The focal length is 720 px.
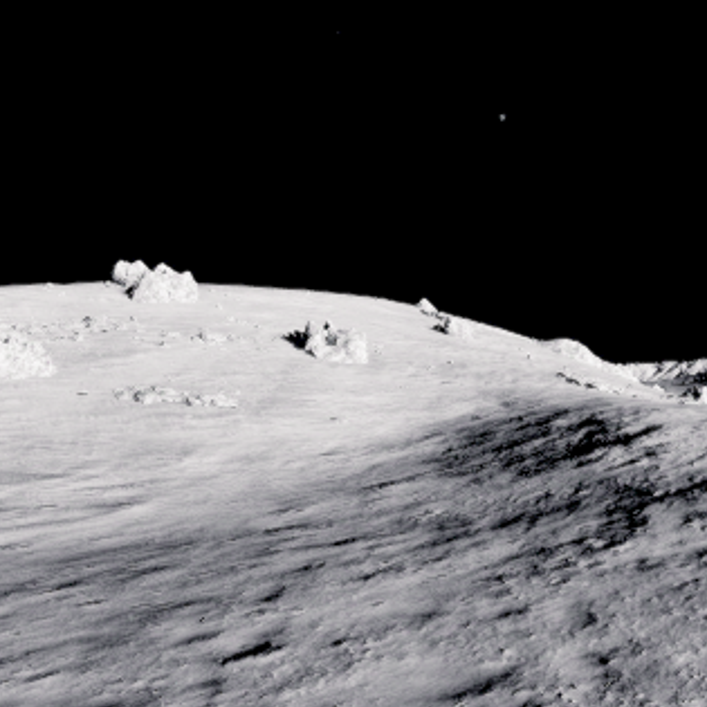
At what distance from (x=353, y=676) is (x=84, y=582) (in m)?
7.61

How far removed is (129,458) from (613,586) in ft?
83.0

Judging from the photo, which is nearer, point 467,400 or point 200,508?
point 200,508

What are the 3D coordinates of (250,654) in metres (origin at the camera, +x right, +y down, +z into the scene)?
(-1.15, 3.49, 9.67)

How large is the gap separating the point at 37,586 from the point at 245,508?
8.20 m

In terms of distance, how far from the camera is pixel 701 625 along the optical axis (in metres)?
8.80

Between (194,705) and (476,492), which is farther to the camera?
(476,492)

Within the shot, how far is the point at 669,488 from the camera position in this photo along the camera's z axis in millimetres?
17093

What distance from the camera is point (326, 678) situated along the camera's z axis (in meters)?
8.60

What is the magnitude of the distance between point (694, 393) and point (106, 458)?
5710 cm

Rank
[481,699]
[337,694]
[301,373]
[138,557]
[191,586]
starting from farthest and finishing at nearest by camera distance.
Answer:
[301,373] → [138,557] → [191,586] → [337,694] → [481,699]

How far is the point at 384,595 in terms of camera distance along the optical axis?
11.6 metres

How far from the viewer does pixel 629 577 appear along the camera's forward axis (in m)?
11.0

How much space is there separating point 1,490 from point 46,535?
8.17m

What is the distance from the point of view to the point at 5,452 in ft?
107

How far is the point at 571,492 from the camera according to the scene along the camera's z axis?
18419 millimetres

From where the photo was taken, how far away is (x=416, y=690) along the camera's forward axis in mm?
8048

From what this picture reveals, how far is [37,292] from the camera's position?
70846mm

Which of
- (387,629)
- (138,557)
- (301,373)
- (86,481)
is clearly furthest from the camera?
(301,373)

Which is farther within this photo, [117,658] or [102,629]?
[102,629]

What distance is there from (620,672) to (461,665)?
1.70 m

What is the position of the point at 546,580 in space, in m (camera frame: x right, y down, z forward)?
(3.02, 3.36, 11.53)

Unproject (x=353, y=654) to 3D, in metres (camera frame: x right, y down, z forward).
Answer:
(0.08, 3.40, 9.26)
